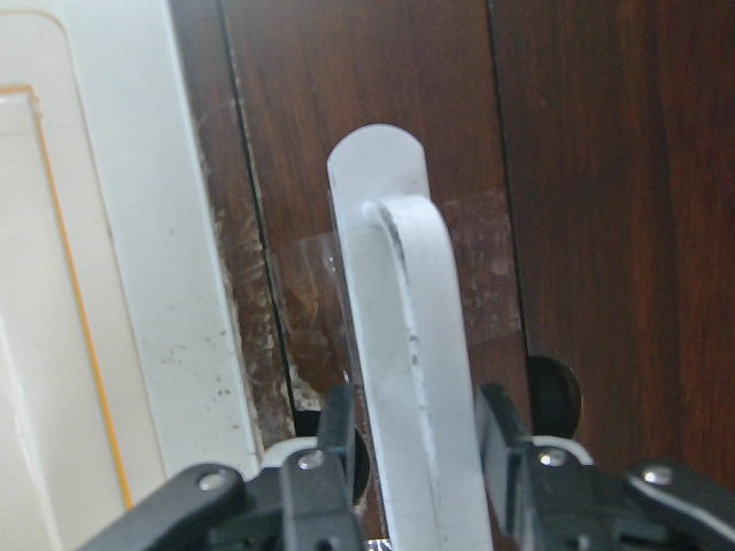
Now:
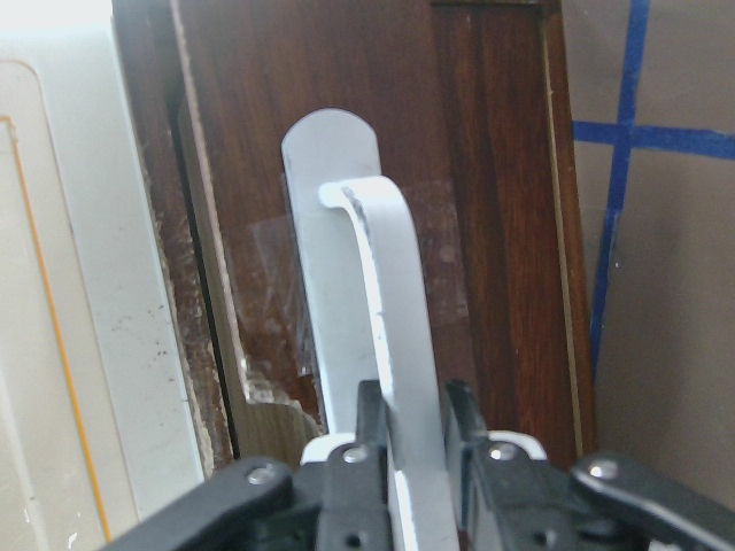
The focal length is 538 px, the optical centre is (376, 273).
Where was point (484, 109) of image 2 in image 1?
[655, 64]
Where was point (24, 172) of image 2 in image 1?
[51, 159]
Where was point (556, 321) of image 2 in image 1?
out of view
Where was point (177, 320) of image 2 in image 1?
[242, 353]
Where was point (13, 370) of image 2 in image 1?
[40, 411]
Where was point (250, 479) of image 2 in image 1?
on the gripper
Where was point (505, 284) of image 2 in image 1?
[675, 304]
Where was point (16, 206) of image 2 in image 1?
[41, 203]
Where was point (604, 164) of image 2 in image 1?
out of view
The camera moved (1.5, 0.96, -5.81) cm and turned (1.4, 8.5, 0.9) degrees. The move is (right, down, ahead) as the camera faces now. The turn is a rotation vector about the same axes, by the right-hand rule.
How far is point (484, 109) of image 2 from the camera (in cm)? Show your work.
Match in image 1: (655, 64)
Lens distortion: small
With the camera's turn undone = (655, 64) rotated by (-1.4, -8.5, -0.9) degrees = (555, 88)
Shift in x = 555 - 484 = 71 px
Pixels from centre = 555 - 376 = 179 px
Depth = (focal length · move right - pixels from centre · move ahead) / shift = (538 · 1.5 - 179 · (-5.81)) / 71 = (807 - (-1039.99)) / 71 = 1846.99 / 71 = 26.0 cm
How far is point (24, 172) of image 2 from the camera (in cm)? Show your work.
Match in image 1: (51, 159)
Lens distortion: small
With the camera's turn undone = (51, 159) rotated by (-1.4, -8.5, -0.9) degrees = (-69, 167)
Shift in x = -69 - 24 = -93 px
Pixels from centre = -69 - 376 = -445 px
Depth = (focal length · move right - pixels from centre · move ahead) / shift = (538 · 1.5 - (-445) · (-5.81)) / (-93) = (807 - 2585.45) / (-93) = -1778.45 / (-93) = 19.1 cm
